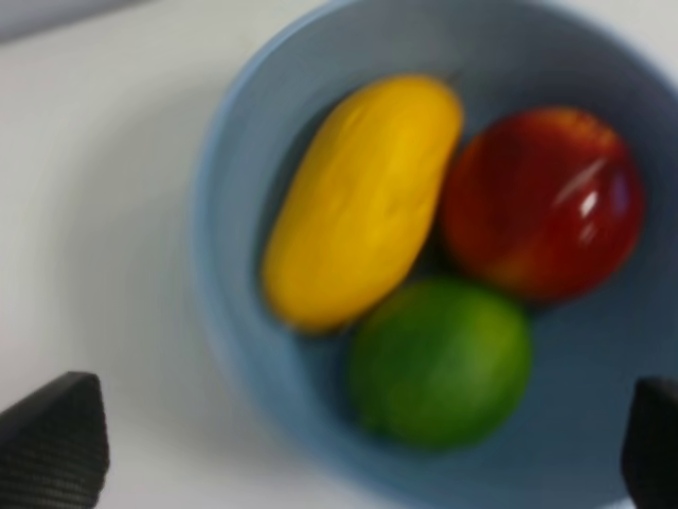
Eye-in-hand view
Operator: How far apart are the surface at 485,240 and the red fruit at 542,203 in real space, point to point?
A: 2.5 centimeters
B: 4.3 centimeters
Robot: A
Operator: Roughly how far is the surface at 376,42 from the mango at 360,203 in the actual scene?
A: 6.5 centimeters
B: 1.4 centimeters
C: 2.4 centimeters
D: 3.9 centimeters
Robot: A
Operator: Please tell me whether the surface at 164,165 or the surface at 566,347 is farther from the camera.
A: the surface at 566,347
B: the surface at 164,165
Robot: B
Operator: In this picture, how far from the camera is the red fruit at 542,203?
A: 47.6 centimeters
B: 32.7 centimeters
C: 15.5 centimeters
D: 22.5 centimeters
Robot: D
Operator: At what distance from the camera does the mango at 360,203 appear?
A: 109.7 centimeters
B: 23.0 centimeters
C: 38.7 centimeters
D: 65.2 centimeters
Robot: B
